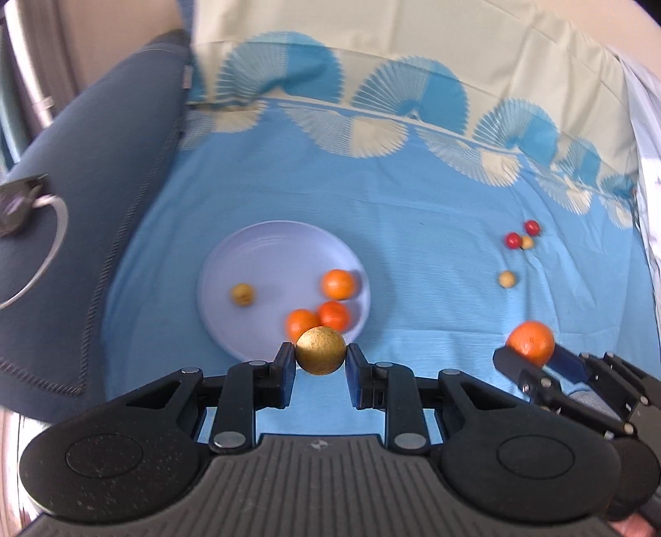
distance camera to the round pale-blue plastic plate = 38.0 cm
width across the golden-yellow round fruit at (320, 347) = 2.2 cm
